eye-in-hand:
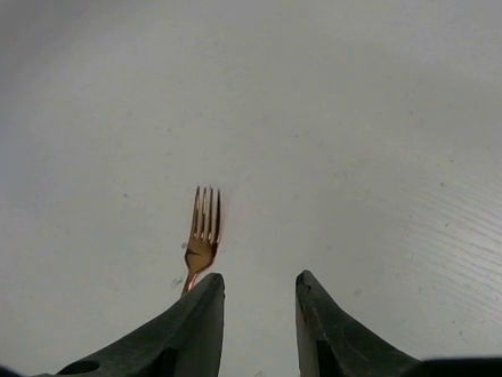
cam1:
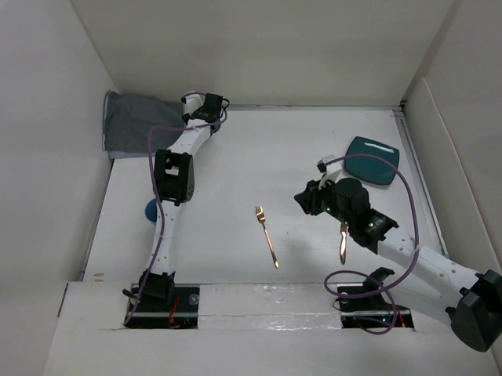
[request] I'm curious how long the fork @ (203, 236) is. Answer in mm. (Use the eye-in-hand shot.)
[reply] about 65 mm
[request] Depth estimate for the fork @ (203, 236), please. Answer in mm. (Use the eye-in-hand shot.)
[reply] about 326 mm
